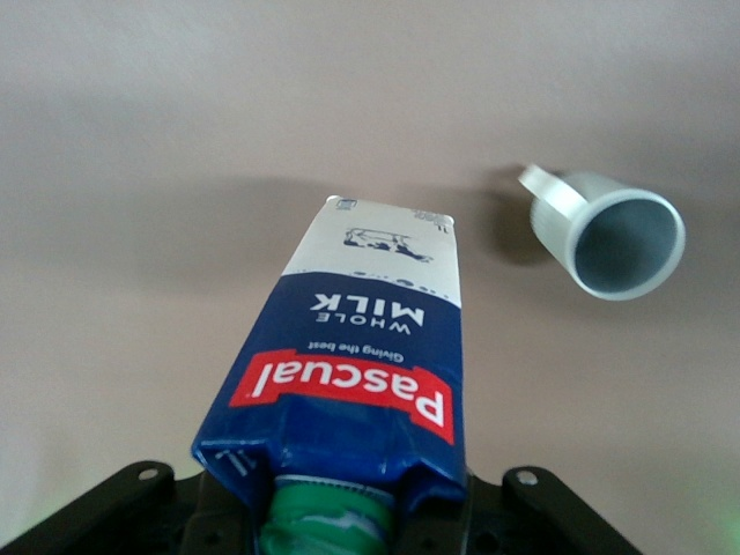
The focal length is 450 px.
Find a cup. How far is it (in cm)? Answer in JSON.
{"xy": [615, 234], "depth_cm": 38.9}
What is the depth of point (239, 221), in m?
0.41
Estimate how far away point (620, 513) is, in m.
0.56
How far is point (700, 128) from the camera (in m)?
0.37
